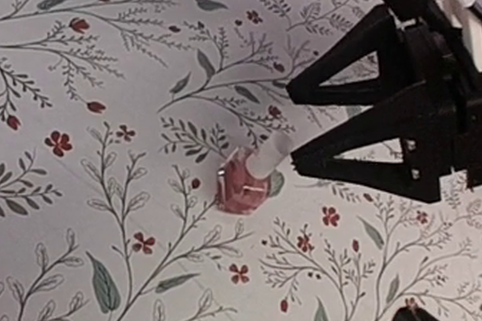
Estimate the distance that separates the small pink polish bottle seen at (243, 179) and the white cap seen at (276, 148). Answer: About 0.028 meters.
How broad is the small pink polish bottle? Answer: About 0.030 meters.
